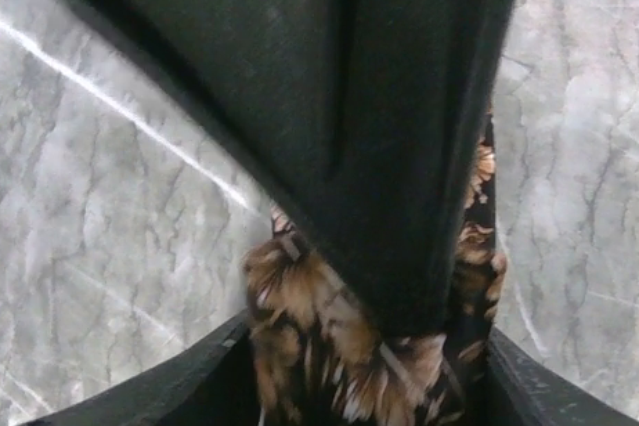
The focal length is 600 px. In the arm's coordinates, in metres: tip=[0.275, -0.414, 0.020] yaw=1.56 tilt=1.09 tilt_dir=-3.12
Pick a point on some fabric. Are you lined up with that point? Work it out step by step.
Fabric: at (372, 399)
Going straight down, the gripper lands at: (365, 324)
Offset right in the image ≈ 0.005 m
Offset up in the image ≈ -0.018 m
Image right, in the arm's axes = (cos(yaw), sin(yaw)) = (cos(1.56), sin(1.56)) = (0.011, 1.000)
Image up, in the arm's axes = (-sin(yaw), cos(yaw)) = (-1.000, 0.011)
Move = offset right * image right + offset up * image up = 0.005 * (0.011, 1.000) + (-0.018) * (-1.000, 0.011) = (0.018, 0.005) m
Target = tip + move = (0.275, -0.414) + (0.018, 0.005) = (0.293, -0.409) m
Distance to move = sqrt(0.018^2 + 0.005^2) = 0.019 m
Lined up (within 0.02 m)? 0.019 < 0.02, so yes
